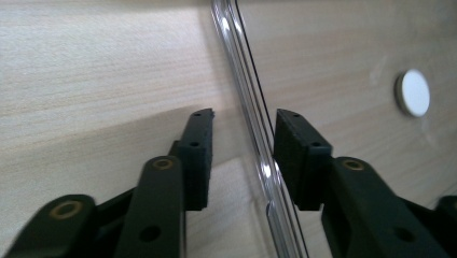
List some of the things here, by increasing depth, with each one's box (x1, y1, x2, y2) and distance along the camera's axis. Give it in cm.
1. clear plastic strip: [212, 0, 307, 257]; 12.8 cm
2. white round knob: [396, 69, 430, 117]; 18.0 cm

